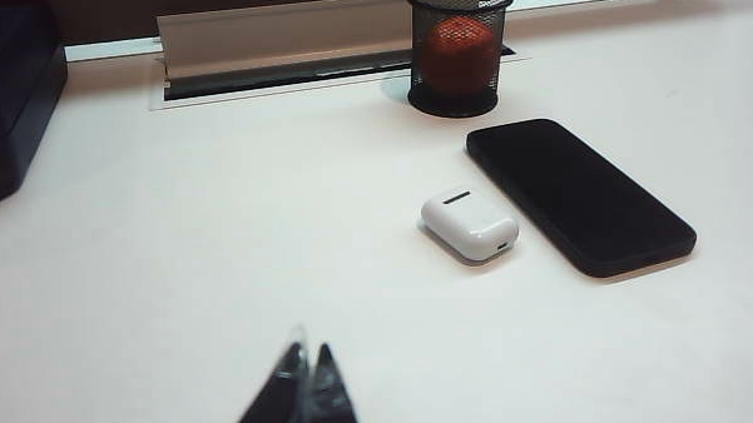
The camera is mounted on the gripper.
### Along the line the hand is pointing, how far ahead of the fingertips does the phone at (579, 194) lie?
A. 12 cm B. 50 cm C. 102 cm D. 25 cm
D. 25 cm

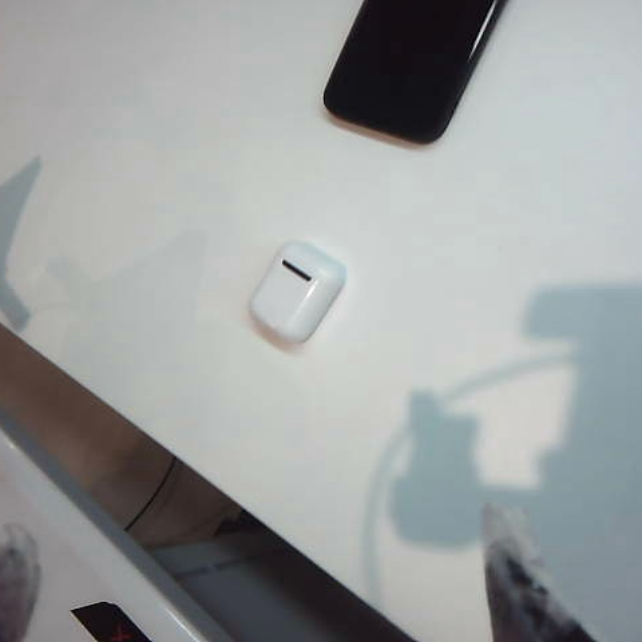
### Along the line the hand is pointing, how far ahead of the fingertips does the wireless headphone case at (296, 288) lie?
A. 70 cm B. 24 cm C. 118 cm D. 41 cm
B. 24 cm

